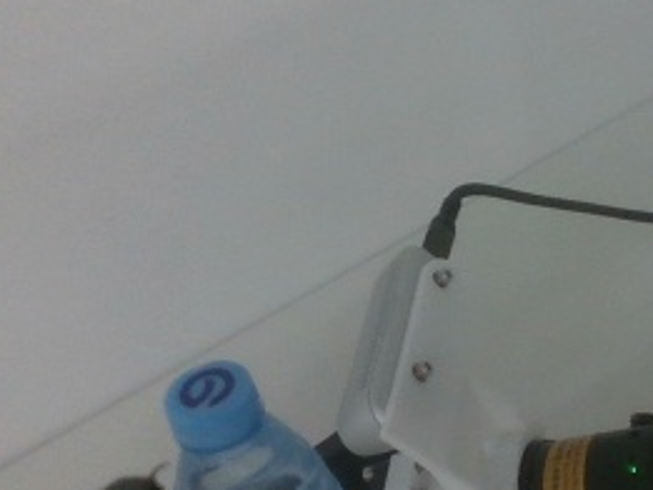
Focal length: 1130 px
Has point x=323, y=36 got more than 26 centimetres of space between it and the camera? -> Yes
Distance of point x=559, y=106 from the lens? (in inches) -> 29.3 inches
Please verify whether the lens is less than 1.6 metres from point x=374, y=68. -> Yes
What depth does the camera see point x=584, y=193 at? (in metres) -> 0.721 metres
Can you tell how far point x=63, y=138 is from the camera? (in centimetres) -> 57.8 centimetres
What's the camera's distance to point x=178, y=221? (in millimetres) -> 634 millimetres
